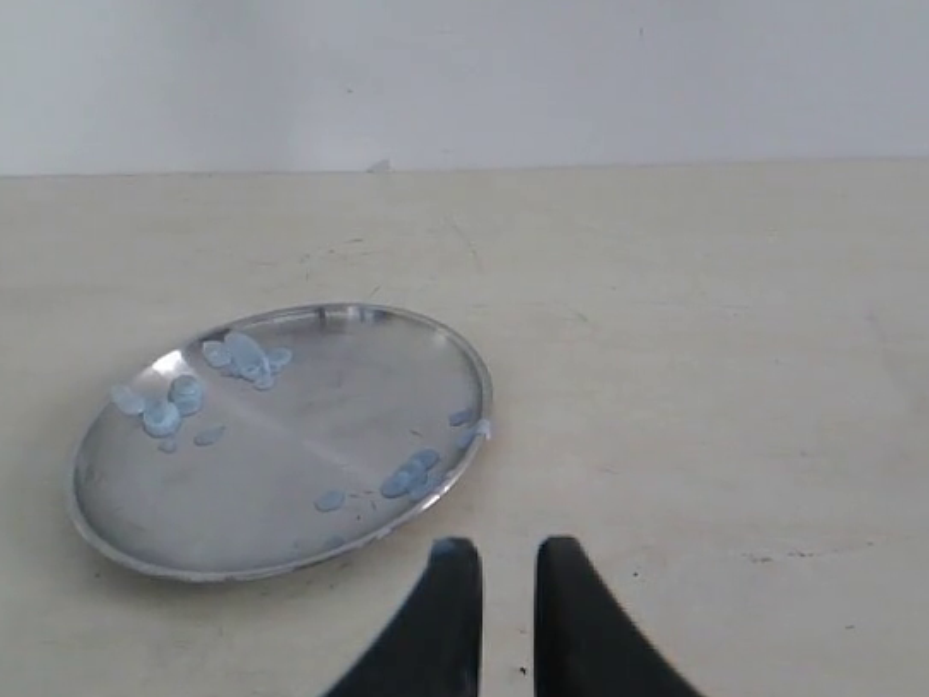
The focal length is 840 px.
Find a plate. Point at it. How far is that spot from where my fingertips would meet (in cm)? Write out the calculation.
Where the fingertips would meet: at (513, 592), depth ≈ 12.0 cm
Plate: at (298, 432), depth ≈ 40.8 cm
Forward = object depth − fingertip depth = 40.8 − 12.0 = 28.8 cm
Right of the fingertips ≈ -10.5 cm
Down from the fingertips ≈ -0.1 cm
Distance = √(forward² + right² + down²) = √(28.8² + (-10.5)² + (-0.1)²) = 30.7 cm
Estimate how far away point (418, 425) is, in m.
0.404
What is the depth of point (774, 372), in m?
0.421
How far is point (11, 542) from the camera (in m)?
0.364
